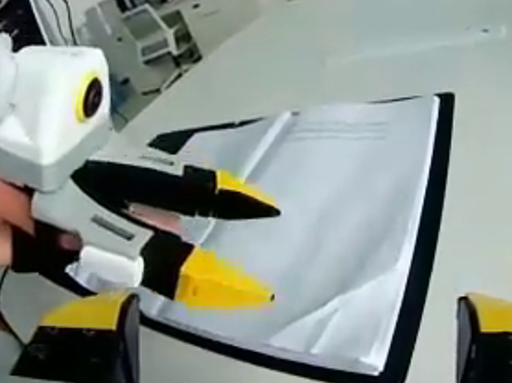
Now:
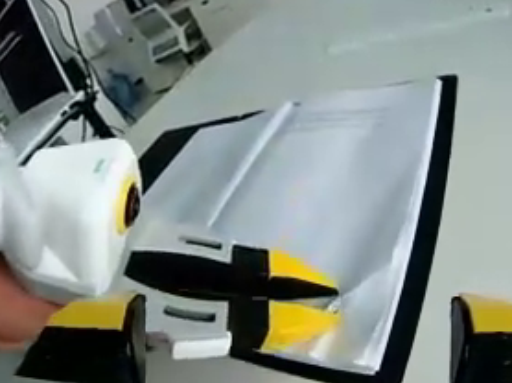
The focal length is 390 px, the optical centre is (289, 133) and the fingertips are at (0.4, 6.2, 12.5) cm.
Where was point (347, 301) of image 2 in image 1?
[348, 303]
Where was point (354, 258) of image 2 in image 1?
[355, 263]
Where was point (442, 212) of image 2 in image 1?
[441, 222]
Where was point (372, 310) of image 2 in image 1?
[375, 313]
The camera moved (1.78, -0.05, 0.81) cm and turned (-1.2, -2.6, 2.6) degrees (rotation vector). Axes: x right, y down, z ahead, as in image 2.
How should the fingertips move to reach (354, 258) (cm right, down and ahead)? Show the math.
In image 1: (355, 263)
Lens distortion: small
With the camera's turn undone = (355, 263) rotated by (1.2, 2.6, -2.6) degrees = (379, 252)
Shift in x = 379 - 354 = 25 px
Pixels from centre = 379 - 289 = 90 px
Depth = (focal length * move right - pixels from centre * move ahead) / shift = (390 * 1.78 - 90 * 0.81) / 25 = (694.2 - 72.9) / 25 = 621.3 / 25 = 24.9 cm
Right of the camera ≈ 4.3 cm
Down from the camera ≈ 8.3 cm
From the fingertips = (right, down, depth) - fingertips = (4.3, 8.3, 24.9) - (0.4, 6.2, 12.5) = (3.9, 2.1, 12.4) cm
Would the fingertips close on that exact spot? no
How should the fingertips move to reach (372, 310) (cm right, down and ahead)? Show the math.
In image 1: (375, 313)
Lens distortion: large, but it has little effect on this depth
With the camera's turn undone = (375, 313) rotated by (1.2, 2.6, -2.6) degrees = (401, 301)
Shift in x = 401 - 372 = 29 px
Pixels from centre = 401 - 289 = 112 px
Depth = (focal length * move right - pixels from centre * move ahead) / shift = (390 * 1.78 - 112 * 0.81) / 29 = (694.2 - 90.72) / 29 = 603.48 / 29 = 20.8 cm
Right of the camera ≈ 4.9 cm
Down from the camera ≈ 10.3 cm
From the fingertips = (right, down, depth) - fingertips = (4.9, 10.3, 20.8) - (0.4, 6.2, 12.5) = (4.5, 4.1, 8.3) cm
Would the fingertips close on that exact spot? no
